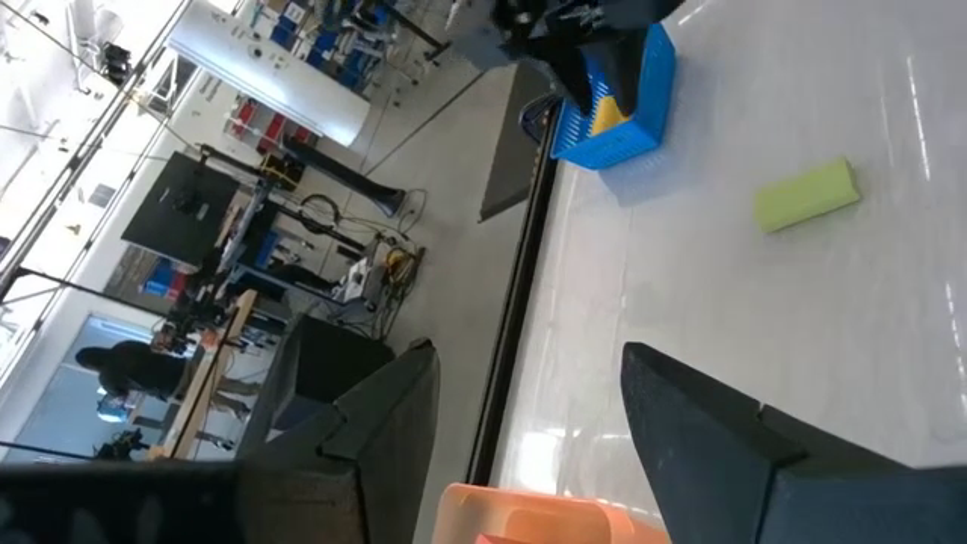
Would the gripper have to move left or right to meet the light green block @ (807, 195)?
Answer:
Relative to the end effector, the light green block @ (807, 195) falls on the right.
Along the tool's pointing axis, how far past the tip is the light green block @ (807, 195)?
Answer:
Counting only the direction the gripper points, the light green block @ (807, 195) is ahead of the jaw tips by 9.0 inches.
